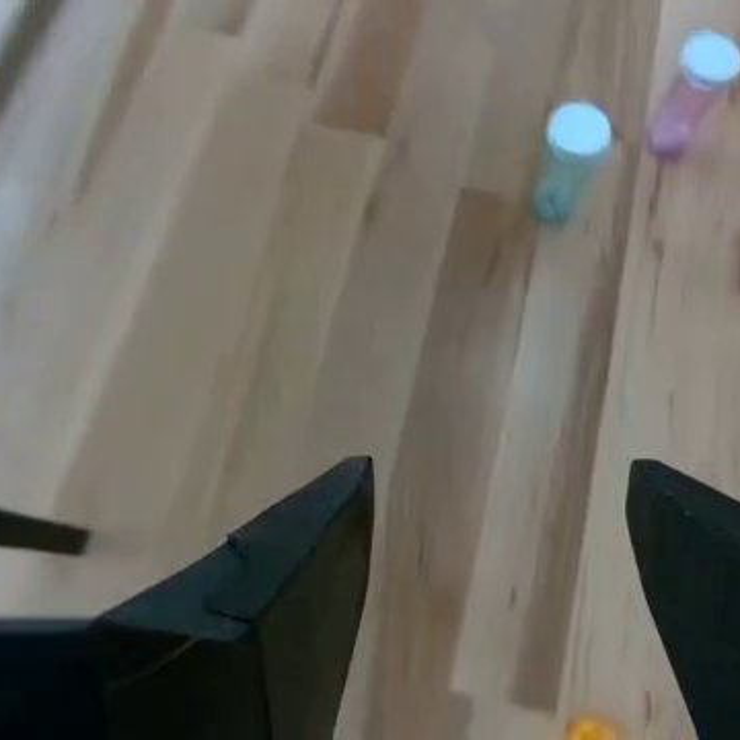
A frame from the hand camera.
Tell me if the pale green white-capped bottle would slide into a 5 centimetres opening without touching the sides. yes
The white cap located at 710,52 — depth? Its depth is about 29 centimetres.
